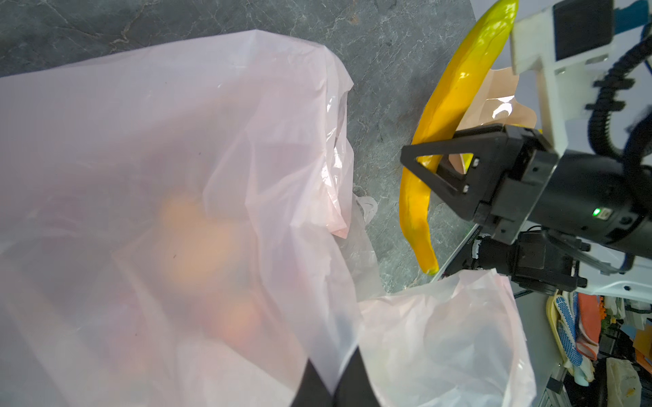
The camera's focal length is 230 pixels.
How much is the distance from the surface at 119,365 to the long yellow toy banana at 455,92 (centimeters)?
roughly 34.4 cm

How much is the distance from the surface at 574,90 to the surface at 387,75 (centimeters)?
roughly 24.9 cm

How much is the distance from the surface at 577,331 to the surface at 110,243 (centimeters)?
roughly 97.5 cm

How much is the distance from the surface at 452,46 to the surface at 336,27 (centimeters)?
roughly 25.8 cm

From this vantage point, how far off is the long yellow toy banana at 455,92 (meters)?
Approximately 0.172 m.

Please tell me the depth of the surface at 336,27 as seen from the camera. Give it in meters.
I'd estimate 0.315 m.

